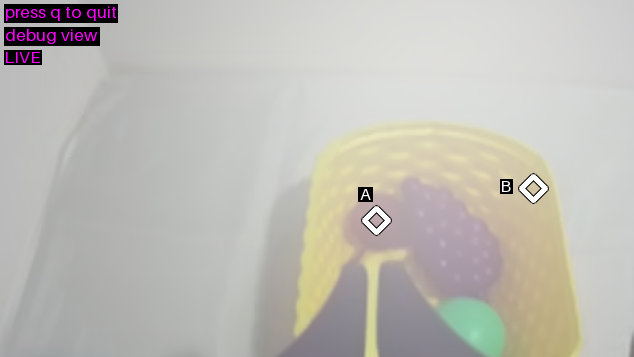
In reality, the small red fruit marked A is 2.0 inches wide.
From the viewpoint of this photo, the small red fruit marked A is 18.1 inches away.
